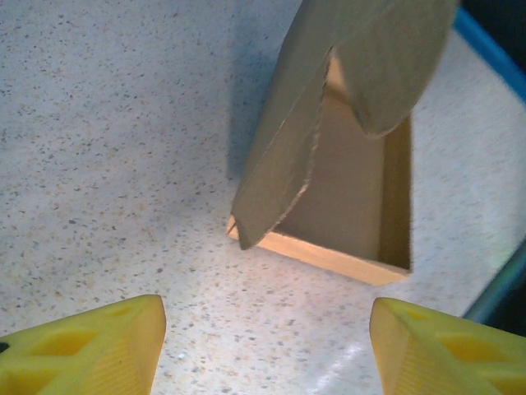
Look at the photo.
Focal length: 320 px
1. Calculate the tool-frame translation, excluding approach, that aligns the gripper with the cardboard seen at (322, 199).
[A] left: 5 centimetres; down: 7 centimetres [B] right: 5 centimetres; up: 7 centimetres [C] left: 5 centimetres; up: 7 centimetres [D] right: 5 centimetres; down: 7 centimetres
D
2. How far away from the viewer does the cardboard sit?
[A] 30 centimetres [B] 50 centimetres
A
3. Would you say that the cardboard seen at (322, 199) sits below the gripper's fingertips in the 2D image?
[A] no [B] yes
A
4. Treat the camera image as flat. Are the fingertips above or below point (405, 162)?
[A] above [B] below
B
